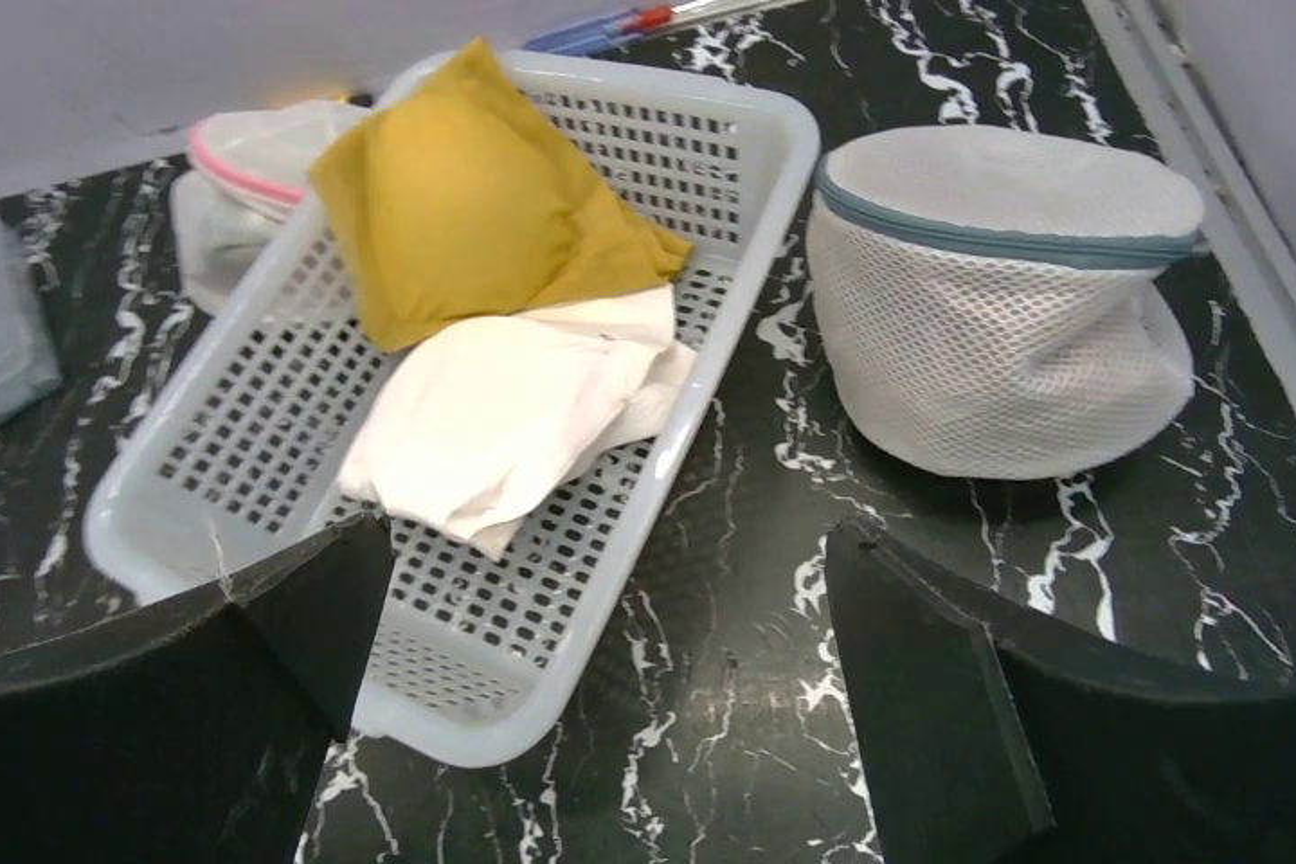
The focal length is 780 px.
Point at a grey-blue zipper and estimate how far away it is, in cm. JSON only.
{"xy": [1088, 252], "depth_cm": 28.4}
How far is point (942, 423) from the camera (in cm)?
33.9
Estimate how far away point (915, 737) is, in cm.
10.1
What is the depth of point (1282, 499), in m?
0.36
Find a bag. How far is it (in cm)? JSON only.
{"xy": [998, 234], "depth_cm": 29.2}
